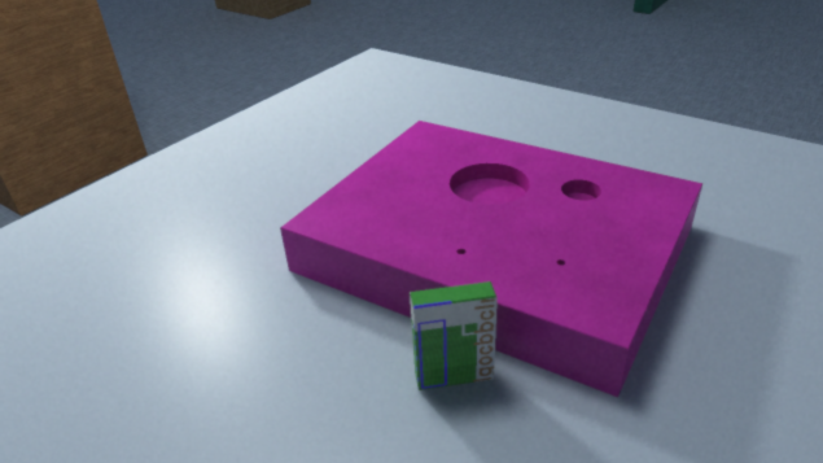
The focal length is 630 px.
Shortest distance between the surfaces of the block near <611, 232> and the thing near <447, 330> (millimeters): 11 mm
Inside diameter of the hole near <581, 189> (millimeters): 26 mm
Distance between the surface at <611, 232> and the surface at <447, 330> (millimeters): 131 mm
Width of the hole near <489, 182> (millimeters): 54 mm
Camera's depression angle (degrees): 35 degrees
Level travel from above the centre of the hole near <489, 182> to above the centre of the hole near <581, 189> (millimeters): 61 mm
